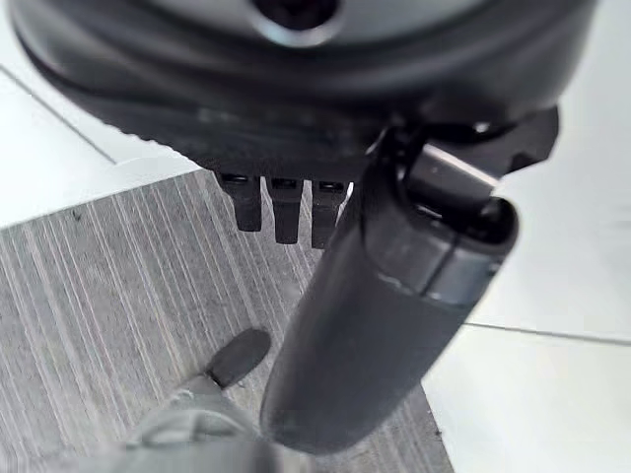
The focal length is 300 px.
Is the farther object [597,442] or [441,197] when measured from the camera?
[597,442]

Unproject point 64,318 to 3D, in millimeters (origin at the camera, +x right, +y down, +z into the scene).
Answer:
(-497, 133, 559)

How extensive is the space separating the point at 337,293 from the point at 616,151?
8.81 inches

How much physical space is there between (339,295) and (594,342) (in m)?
0.303

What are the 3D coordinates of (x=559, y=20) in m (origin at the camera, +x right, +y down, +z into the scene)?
(0.030, -0.030, 0.039)

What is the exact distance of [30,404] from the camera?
542 millimetres

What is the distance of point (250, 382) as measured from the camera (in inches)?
23.68

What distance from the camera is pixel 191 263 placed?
59.5cm

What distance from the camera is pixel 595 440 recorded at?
0.948 feet

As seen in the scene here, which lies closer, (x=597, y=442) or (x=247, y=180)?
(x=247, y=180)

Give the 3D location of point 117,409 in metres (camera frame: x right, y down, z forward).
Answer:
(-0.396, 0.302, 0.557)

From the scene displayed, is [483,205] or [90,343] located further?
[90,343]

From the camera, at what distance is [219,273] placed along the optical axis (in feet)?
1.973

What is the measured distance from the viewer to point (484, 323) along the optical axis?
399mm

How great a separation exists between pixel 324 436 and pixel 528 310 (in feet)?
1.029

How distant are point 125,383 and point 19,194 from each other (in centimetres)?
38.2

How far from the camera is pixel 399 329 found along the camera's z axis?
6.0 centimetres

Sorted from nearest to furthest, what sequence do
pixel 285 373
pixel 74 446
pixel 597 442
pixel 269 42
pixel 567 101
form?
pixel 269 42 < pixel 285 373 < pixel 567 101 < pixel 597 442 < pixel 74 446

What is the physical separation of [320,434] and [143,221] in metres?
0.632

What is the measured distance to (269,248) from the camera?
0.618 m

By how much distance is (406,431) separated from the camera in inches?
24.56

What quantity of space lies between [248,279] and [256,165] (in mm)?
561

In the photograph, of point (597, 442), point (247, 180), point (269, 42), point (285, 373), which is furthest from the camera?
point (597, 442)
